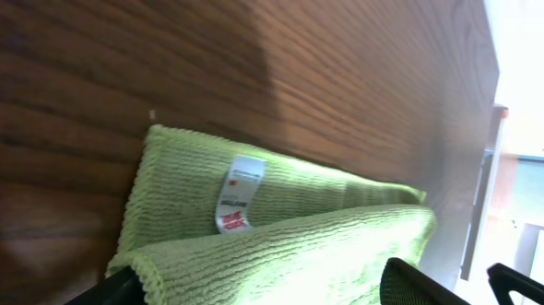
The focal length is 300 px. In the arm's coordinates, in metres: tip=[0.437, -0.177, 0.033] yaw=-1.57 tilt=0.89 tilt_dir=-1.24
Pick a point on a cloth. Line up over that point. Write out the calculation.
Cloth: pixel (283, 276)
Where the gripper would land: (242, 261)
Gap right in the picture ≈ 0.026 m
Gap up in the picture ≈ -0.018 m
Picture right, in the arm's axes = (cos(yaw), sin(yaw)) = (cos(-1.57), sin(-1.57)) = (0.001, -1.000)
Picture up, in the arm's axes = (-sin(yaw), cos(yaw)) = (1.000, 0.001)
Move = gap right × picture right + gap up × picture up = 0.026 × (0.001, -1.000) + (-0.018) × (1.000, 0.001) = (-0.018, -0.026) m
New position = tip + move = (0.437, -0.177) + (-0.018, -0.026) = (0.419, -0.203) m
Distance to move = √((-0.018)² + (-0.026)²) = 0.032 m
Lined up before moving (within 0.02 m)? 0.032 ≥ 0.02, so no
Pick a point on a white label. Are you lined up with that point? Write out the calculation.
White label: pixel (246, 170)
Where the gripper would land: (242, 261)
Gap right in the picture ≈ 0.028 m
Gap up in the picture ≈ 0.024 m
Picture right, in the arm's axes = (cos(yaw), sin(yaw)) = (cos(-1.57), sin(-1.57)) = (0.001, -1.000)
Picture up, in the arm's axes = (-sin(yaw), cos(yaw)) = (1.000, 0.001)
Move = gap right × picture right + gap up × picture up = 0.028 × (0.001, -1.000) + 0.024 × (1.000, 0.001) = (0.024, -0.028) m
New position = tip + move = (0.437, -0.177) + (0.024, -0.028) = (0.461, -0.205) m
Distance to move = √(0.024² + (-0.028)²) = 0.037 m
Lined up (within 0.02 m)? 0.037 ≥ 0.02, so no
